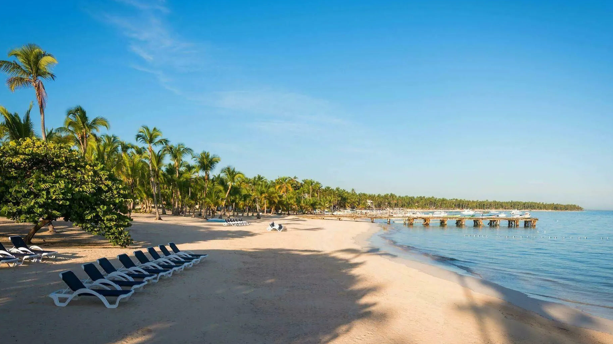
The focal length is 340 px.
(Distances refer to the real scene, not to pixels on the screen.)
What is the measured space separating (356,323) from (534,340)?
424 cm

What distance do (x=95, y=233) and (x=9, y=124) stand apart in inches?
384

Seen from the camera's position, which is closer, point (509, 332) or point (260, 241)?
point (509, 332)

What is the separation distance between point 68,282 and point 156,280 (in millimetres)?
2958

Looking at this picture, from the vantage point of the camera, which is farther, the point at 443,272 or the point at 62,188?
the point at 443,272

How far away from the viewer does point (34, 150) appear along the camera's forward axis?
13726mm

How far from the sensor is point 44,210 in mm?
13019

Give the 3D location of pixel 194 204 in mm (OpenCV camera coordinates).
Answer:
(-17403, 5036, 52784)

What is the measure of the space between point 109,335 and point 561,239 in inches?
2056

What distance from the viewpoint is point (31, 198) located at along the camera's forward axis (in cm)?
1297

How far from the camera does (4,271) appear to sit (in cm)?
1009

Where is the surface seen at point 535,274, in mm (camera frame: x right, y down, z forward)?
(13077, 5864, 19097)

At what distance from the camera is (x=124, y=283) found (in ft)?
27.8

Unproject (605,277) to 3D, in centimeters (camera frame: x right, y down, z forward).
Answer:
(1707, 602, 1904)

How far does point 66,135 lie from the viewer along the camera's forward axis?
3233 centimetres

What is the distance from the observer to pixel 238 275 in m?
12.0

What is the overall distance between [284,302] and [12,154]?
41.3ft

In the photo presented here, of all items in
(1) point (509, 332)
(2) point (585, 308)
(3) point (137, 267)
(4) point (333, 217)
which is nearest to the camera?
(1) point (509, 332)

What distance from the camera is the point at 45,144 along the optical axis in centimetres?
1418

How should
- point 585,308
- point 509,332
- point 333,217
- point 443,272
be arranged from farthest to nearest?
point 333,217, point 443,272, point 585,308, point 509,332

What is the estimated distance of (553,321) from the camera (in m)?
9.86

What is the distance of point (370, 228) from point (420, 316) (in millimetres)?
42056

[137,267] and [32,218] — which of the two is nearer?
[137,267]
